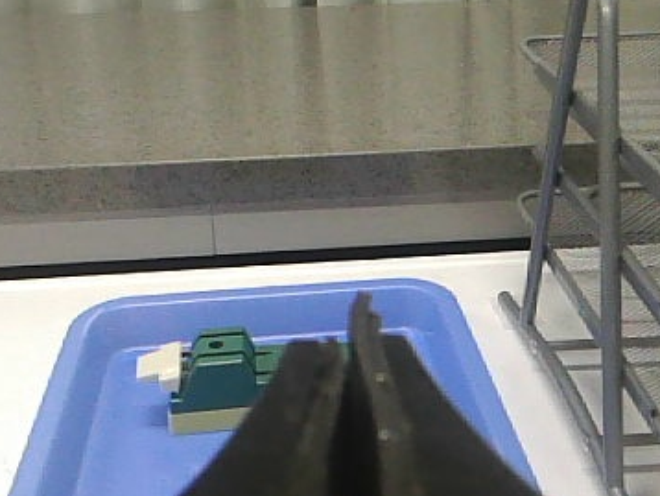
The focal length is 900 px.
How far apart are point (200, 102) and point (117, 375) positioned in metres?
0.34

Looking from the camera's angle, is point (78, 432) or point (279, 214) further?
point (279, 214)

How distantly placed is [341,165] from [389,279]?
0.382 ft

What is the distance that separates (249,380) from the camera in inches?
21.38

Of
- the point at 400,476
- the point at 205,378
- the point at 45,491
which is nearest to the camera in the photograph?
the point at 400,476

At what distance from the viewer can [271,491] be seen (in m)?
0.08

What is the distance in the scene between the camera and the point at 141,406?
583 millimetres

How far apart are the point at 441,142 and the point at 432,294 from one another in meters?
0.16

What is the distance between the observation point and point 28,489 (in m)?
0.48

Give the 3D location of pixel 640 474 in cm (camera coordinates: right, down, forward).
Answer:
(17.4, 12.6, 51.5)

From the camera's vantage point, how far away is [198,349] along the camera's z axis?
0.55 metres

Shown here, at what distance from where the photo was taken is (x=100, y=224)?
29.33 inches

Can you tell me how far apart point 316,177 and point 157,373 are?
0.810ft

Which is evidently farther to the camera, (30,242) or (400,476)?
(30,242)

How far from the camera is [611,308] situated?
1.527 ft

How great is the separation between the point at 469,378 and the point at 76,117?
476 mm

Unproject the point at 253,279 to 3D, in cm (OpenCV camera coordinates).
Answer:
(-6.3, 2.5, 74.4)

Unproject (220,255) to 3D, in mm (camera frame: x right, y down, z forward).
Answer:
(-93, 6, 768)

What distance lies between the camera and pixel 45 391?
56.0cm

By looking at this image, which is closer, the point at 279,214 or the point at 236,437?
the point at 236,437

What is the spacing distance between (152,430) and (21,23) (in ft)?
2.86

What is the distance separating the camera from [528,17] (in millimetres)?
1194

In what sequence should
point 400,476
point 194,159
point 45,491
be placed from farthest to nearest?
point 194,159
point 45,491
point 400,476
